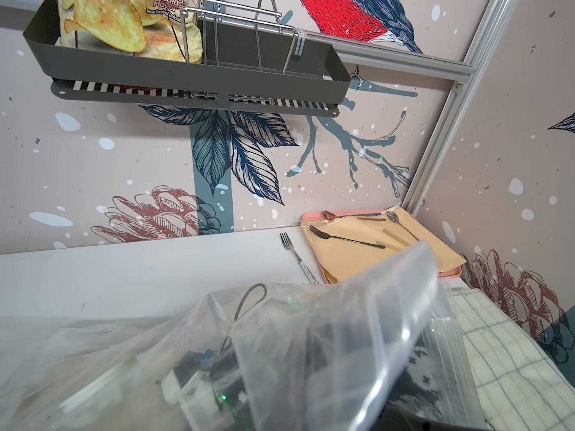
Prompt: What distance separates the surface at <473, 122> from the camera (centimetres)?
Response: 58.7cm

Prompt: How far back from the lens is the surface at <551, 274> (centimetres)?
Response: 46.5cm

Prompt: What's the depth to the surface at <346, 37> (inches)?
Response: 19.3in

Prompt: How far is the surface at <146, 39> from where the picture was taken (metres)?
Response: 0.311m

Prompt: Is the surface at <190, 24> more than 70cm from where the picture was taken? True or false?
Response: false

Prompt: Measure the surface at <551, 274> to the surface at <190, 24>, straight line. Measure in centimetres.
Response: 76.9cm

